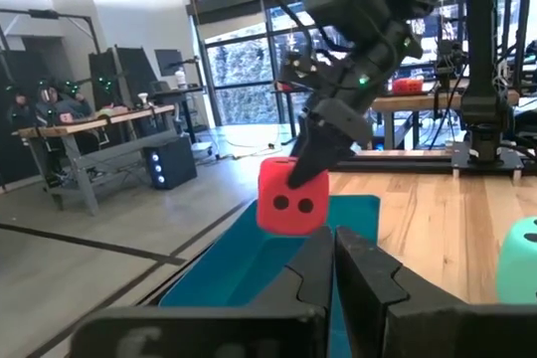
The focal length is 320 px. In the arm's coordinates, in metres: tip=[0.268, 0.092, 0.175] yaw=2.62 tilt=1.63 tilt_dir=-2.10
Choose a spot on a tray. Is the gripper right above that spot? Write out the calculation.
Tray: at (235, 273)
Where the gripper would land: below the picture
Offset right in the picture ≈ -0.121 m
Offset up in the picture ≈ 0.261 m
Picture right, in the arm's axes = (cos(yaw), sin(yaw)) = (cos(2.62), sin(2.62)) = (-0.867, 0.498)
Picture up, in the arm's axes = (-sin(yaw), cos(yaw)) = (-0.498, -0.867)
Move = offset right × picture right + offset up × picture up = -0.121 × (-0.867, 0.498) + 0.261 × (-0.498, -0.867) = (-0.025, -0.287) m
Target = tip + move = (0.268, 0.092) + (-0.025, -0.287) = (0.243, -0.195) m
Distance to move = √((-0.025)² + (-0.287)²) = 0.288 m
Lined up (within 0.02 m)? 0.288 ≥ 0.02, so no
